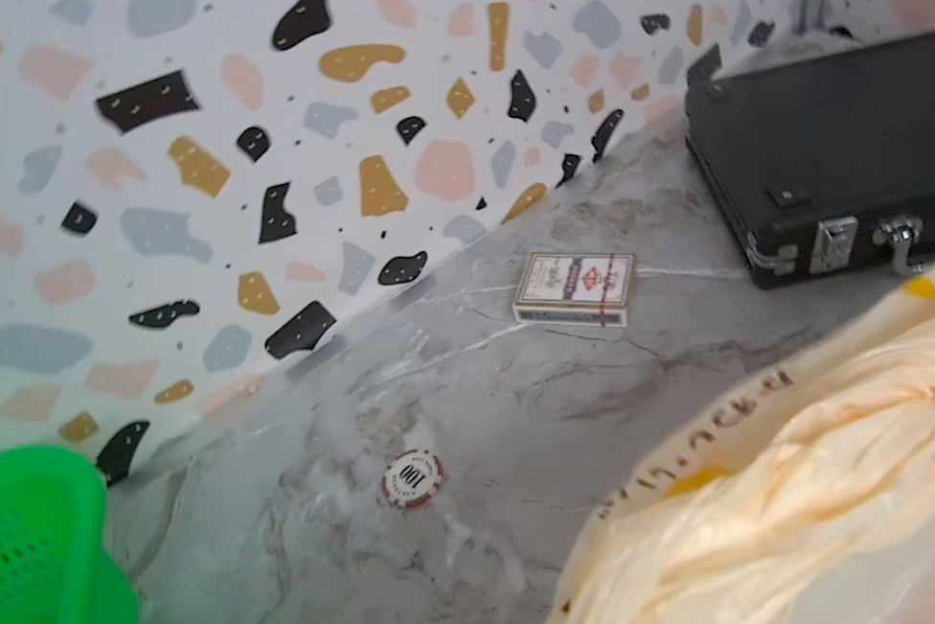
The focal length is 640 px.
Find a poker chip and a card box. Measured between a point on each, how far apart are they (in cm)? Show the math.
Poker chip: pixel (414, 479), depth: about 42.2 cm
Card box: pixel (573, 288), depth: about 49.0 cm
Gap in the image plane: about 16.1 cm
Depth gap = 49.0 - 42.2 = 6.8 cm
Total distance = sqrt(gap in the image plane^2 + depth gap^2) = sqrt(16.1^2 + 6.8^2) = 17.5 cm
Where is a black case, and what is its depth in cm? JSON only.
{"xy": [878, 165], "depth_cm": 45.8}
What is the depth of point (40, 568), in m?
0.391
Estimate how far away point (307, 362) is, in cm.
52.9
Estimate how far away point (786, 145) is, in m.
0.491
